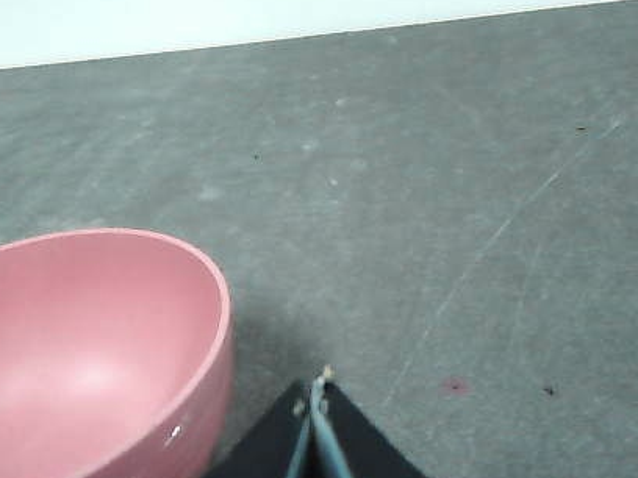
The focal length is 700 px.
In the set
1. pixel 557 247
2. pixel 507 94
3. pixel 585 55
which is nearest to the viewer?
pixel 557 247

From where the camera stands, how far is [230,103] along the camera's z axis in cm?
60.5

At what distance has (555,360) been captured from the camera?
11.74 inches

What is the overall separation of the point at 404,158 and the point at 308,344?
0.19m

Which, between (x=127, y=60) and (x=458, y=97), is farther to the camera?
(x=127, y=60)

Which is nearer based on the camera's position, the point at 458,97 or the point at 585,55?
the point at 458,97

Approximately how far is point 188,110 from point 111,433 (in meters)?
0.38

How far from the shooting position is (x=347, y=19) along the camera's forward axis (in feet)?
2.41

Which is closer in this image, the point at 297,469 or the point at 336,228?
the point at 297,469

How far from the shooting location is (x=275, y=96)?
23.95 inches

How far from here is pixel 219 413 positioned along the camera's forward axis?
0.678 ft

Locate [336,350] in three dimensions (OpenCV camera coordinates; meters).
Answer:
(0.008, 0.051, 0.321)

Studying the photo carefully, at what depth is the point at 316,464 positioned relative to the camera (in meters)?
0.11

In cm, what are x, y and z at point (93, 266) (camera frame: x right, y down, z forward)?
(-9.0, 1.1, 28.0)

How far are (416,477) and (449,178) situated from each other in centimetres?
36.2

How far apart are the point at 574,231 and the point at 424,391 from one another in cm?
14.0

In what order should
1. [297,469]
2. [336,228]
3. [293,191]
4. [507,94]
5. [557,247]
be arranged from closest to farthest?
[297,469] < [557,247] < [336,228] < [293,191] < [507,94]

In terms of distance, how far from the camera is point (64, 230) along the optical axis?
453 millimetres

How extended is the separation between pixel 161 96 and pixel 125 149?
4.49 inches

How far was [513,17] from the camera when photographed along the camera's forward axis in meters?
0.70

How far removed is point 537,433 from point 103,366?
172 mm

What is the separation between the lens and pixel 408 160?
0.47 m

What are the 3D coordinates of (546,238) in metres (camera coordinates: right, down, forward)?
(0.120, 0.000, 0.373)
